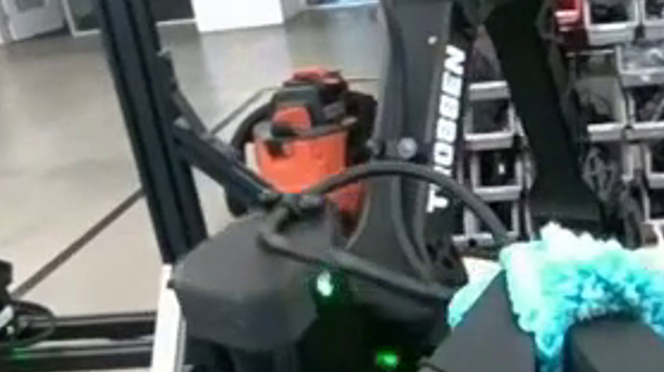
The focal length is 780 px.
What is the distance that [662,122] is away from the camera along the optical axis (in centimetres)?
207.4

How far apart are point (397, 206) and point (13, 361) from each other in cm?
54.2

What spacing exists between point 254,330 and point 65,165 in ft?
13.183

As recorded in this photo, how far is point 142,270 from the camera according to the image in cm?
291.7

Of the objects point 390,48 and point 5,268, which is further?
point 5,268

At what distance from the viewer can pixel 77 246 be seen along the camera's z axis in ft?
10.564

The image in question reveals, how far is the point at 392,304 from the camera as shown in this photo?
1.199 feet

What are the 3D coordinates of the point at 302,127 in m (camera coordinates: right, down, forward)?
(-0.093, -0.208, 2.797)

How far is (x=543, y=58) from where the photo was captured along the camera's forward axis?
533 mm

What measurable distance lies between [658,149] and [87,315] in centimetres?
179.7

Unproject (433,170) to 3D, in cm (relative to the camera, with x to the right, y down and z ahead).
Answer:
(5.5, -0.8, 40.7)

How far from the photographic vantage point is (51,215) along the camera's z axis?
353.1 centimetres

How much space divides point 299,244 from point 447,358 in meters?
0.263

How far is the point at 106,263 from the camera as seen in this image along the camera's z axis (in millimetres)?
3049

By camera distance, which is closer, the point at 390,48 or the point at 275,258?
the point at 275,258

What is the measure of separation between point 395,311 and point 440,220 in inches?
2.61

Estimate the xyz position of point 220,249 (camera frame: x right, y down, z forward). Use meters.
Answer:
(-0.047, 0.027, 0.351)

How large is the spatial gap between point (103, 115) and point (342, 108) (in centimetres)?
247.0

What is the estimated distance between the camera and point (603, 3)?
6.545 feet

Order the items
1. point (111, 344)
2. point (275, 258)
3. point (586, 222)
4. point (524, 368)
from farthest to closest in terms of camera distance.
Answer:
point (111, 344) → point (586, 222) → point (275, 258) → point (524, 368)

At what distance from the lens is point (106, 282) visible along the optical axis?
2893mm

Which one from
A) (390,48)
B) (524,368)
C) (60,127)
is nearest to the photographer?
(524,368)

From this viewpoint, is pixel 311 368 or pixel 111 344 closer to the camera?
pixel 311 368
